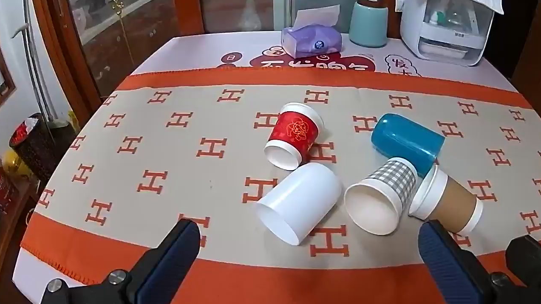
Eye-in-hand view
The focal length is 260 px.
What's the overall length of the white plastic cup at (301,200)?
(a) 66mm
(b) 101mm
b
What's the overall length of the red paper cup at (298,125)?
(a) 96mm
(b) 338mm
(c) 180mm
a
Teleop here, how wide is the red paper cup at (298,125) so I can set the jaws?
(a) 56mm
(b) 135mm
(c) 36mm
(d) 87mm
a
I'm about to grab the white plastic cup at (301,200). How wide is it?
(a) 33mm
(b) 63mm
b
Okay, the purple tissue pack at (308,41) versus the blue plastic cup at (395,137): which one's closer to the camera?
(a) the blue plastic cup
(b) the purple tissue pack
a
